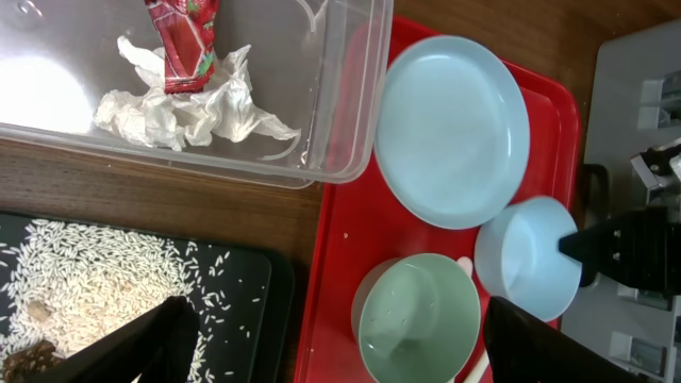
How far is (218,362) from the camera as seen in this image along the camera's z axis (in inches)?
10.68

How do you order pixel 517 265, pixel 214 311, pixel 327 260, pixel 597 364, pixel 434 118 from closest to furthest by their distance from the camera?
pixel 597 364, pixel 214 311, pixel 327 260, pixel 434 118, pixel 517 265

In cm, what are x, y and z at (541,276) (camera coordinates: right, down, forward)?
(22.3, 9.3, 38.4)

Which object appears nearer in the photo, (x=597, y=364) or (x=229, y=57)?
(x=597, y=364)

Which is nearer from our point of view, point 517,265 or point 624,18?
point 517,265

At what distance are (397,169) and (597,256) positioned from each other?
206 millimetres

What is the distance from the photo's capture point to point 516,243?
0.382m

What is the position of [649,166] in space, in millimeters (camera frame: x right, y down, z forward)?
(274, -23, 304)

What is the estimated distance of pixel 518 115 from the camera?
0.365 meters

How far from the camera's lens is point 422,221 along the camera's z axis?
34.2 centimetres

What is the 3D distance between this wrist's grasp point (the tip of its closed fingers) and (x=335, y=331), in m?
0.231

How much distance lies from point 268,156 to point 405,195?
5.27 inches

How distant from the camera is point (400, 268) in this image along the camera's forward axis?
0.323 metres

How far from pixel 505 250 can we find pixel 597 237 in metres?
0.084

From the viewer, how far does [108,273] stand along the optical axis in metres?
0.243

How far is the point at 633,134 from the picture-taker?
0.383 meters

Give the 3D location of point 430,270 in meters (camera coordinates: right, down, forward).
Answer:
(0.083, 0.073, 0.321)

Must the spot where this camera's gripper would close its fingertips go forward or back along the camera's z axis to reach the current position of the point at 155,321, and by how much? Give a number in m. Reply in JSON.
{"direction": "back", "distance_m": 0.019}

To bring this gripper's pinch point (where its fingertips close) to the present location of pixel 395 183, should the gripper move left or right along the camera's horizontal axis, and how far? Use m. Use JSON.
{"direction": "right", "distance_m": 0.052}

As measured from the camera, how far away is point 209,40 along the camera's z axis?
0.224 meters

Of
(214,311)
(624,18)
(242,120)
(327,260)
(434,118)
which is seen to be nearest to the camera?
(242,120)

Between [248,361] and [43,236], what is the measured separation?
173 mm

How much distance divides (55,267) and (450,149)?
0.341m

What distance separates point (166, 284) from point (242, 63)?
0.564 feet

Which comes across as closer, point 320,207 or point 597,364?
point 597,364

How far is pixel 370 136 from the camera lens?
0.206 metres

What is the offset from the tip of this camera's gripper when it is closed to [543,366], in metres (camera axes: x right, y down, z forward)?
(0.041, 0.001, -0.027)
